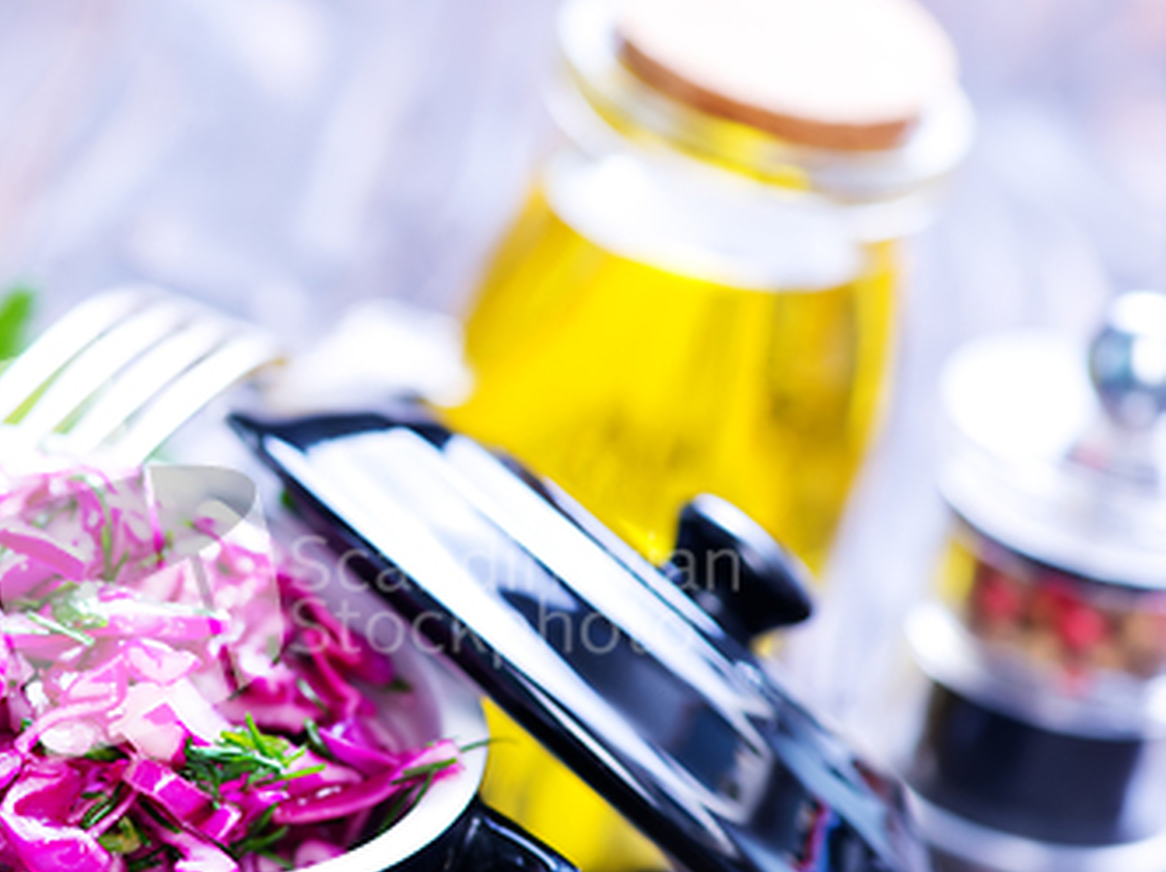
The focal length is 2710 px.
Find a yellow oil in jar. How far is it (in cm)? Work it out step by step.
Pixel: (667, 397)
Edges: (554, 845), (716, 215)
Apparent size = sqrt((716 - 554)^2 + (845 - 215)^2) = 650 px
Actual size ≈ 9.1 cm
Depth = focal length * actual size / apparent size = 2710 * 9.1 / 650 = 37.9 cm
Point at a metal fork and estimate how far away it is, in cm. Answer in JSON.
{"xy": [120, 372], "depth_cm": 34.5}
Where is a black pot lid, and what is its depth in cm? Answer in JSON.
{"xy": [646, 688], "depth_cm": 29.4}
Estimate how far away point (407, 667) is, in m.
0.309
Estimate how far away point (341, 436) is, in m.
0.303
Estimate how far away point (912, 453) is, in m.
0.493
